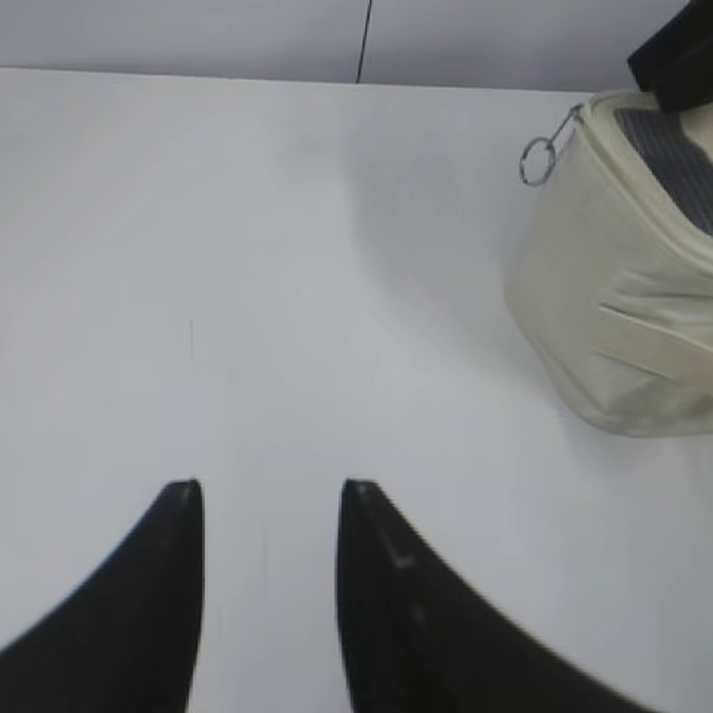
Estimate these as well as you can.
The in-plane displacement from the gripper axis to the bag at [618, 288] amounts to 0.176 metres to the right and 0.035 metres down.
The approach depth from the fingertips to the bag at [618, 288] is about 0.249 metres.
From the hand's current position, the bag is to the right.
